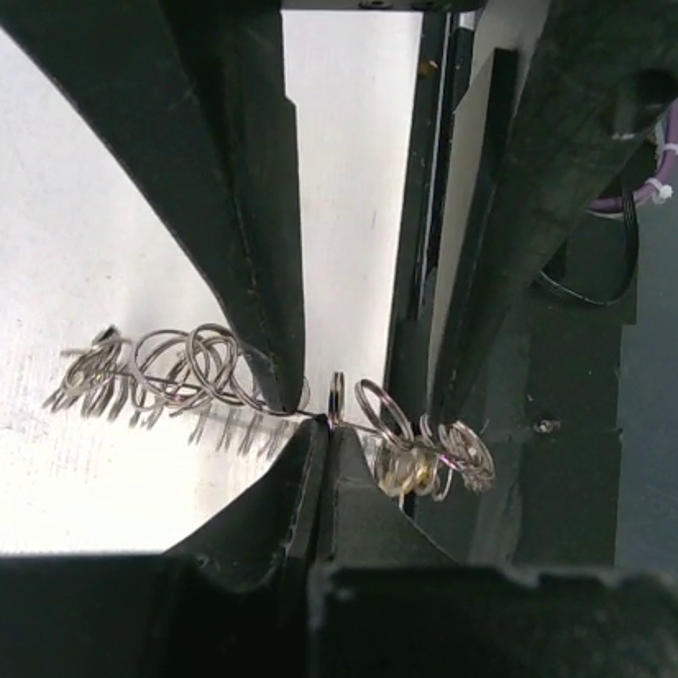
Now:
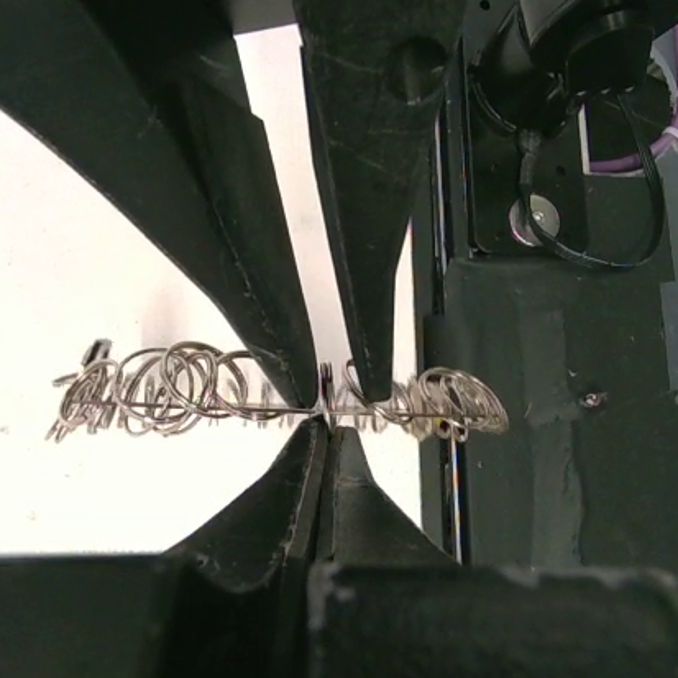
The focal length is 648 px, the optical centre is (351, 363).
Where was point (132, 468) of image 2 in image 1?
[80, 430]
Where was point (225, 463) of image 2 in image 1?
[180, 438]
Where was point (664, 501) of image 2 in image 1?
[595, 532]
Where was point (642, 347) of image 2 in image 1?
[597, 382]
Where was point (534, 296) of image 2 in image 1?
[506, 317]
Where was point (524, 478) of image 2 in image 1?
[471, 493]
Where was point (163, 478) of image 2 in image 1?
[112, 444]
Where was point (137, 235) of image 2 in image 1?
[121, 187]
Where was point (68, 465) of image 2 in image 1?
[11, 417]
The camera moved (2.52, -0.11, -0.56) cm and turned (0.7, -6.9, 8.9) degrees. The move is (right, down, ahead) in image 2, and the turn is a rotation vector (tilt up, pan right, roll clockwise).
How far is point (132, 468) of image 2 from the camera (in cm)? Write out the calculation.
Match in image 1: (80, 430)
Lens distortion: small
With the camera's turn undone = (80, 430) rotated by (-0.7, 6.9, -8.9) degrees = (180, 469)
Parallax in x = 180 - 132 = 48 px
Pixels from centre = 180 - 351 = -171 px
Depth = (focal length * move right - pixels from centre * move ahead) / parallax = (648 * 2.52 - (-171) * (-0.56)) / 48 = (1632.96 - 95.76) / 48 = 1537.2 / 48 = 32.0 cm
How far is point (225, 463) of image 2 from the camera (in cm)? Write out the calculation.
Match in image 1: (180, 438)
Lens distortion: small
With the camera's turn undone = (180, 438) rotated by (-0.7, 6.9, -8.9) degrees = (275, 463)
Parallax in x = 275 - 225 = 50 px
Pixels from centre = 275 - 351 = -76 px
Depth = (focal length * move right - pixels from centre * move ahead) / parallax = (648 * 2.52 - (-76) * (-0.56)) / 50 = (1632.96 - 42.56) / 50 = 1590.4 / 50 = 31.8 cm
